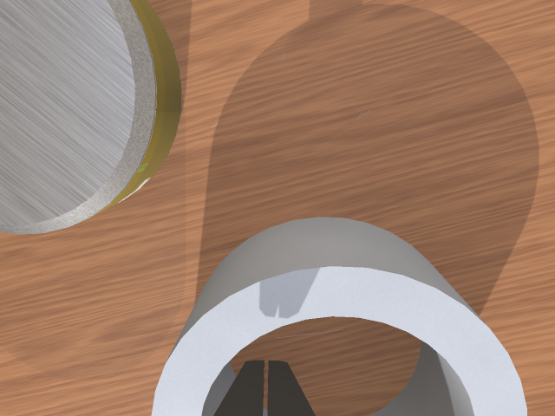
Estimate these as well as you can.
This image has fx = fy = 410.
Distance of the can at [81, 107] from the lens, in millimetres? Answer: 107 mm
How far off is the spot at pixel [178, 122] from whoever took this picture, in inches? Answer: 5.4 in
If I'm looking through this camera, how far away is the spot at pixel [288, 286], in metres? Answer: 0.102 m
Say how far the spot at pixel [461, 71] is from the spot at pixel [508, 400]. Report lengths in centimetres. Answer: 10.0 cm
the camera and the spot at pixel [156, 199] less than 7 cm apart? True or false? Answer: false
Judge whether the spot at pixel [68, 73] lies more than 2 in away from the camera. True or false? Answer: true
